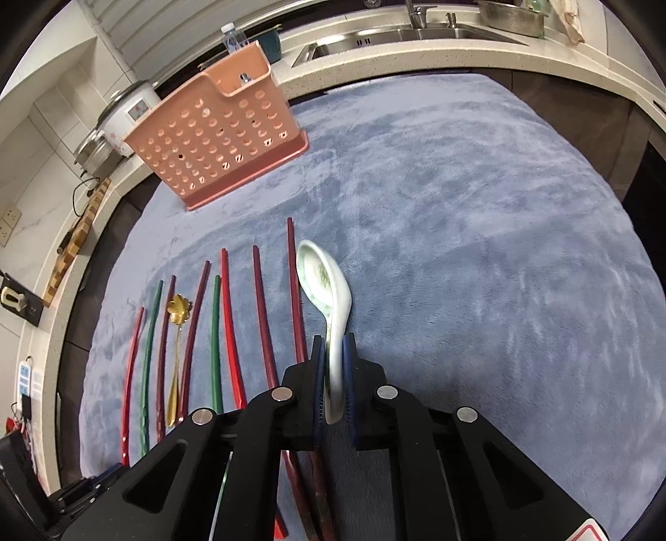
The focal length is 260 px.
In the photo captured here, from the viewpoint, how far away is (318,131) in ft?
0.95

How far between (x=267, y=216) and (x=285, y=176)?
0.06 meters

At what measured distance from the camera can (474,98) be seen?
0.768ft

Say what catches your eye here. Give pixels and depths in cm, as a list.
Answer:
- blue cloth (479, 250): 14.3 cm
- white ceramic spoon (327, 291): 15.7 cm
- pink holder (221, 142): 23.6 cm

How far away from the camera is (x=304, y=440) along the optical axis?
0.06 metres

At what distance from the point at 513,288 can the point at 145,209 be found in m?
0.59

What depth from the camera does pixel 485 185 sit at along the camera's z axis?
163mm

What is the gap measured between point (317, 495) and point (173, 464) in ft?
0.33

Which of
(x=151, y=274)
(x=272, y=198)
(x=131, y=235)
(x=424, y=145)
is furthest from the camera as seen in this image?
(x=131, y=235)

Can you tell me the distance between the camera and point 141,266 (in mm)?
287

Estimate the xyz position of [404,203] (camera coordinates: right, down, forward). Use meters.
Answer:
(0.051, -0.056, 0.179)

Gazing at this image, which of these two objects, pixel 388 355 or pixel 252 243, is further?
pixel 252 243

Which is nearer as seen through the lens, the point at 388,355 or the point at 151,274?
the point at 388,355

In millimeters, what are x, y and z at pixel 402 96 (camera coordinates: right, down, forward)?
(92, -249, 278)

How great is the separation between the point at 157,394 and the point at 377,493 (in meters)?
0.19

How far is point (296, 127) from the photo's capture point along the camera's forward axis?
0.25 meters

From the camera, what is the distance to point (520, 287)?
0.408 ft

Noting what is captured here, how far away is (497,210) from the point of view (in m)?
0.15
